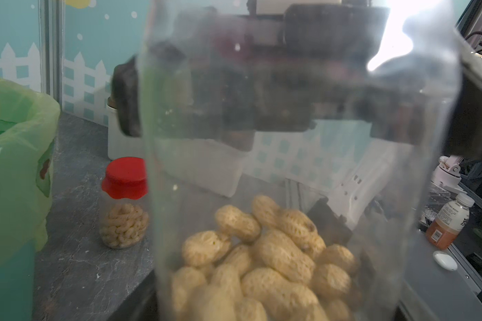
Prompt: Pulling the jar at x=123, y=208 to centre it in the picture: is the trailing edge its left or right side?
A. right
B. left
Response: B.

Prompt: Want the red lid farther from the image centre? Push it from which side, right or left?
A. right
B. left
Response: A.

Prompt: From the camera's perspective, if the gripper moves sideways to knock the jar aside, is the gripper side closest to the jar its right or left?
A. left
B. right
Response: A.

